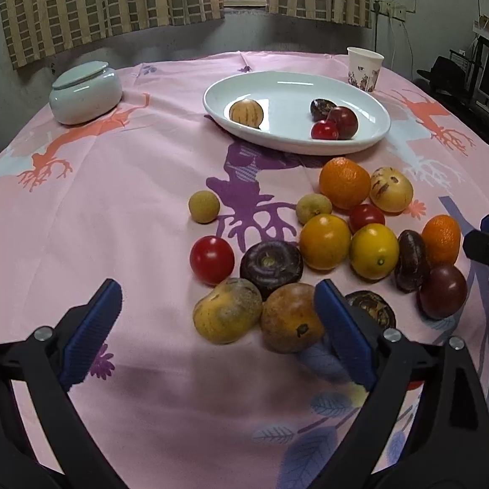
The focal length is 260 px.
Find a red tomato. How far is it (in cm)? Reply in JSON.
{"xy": [211, 258], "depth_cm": 16.2}
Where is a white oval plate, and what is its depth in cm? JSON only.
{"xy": [285, 95], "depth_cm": 37.8}
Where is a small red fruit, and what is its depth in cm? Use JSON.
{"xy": [323, 129], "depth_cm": 25.0}
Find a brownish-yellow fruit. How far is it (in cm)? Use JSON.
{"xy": [292, 326], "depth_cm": 12.3}
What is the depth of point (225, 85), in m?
0.369
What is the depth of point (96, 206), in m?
0.234
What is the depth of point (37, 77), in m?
0.859
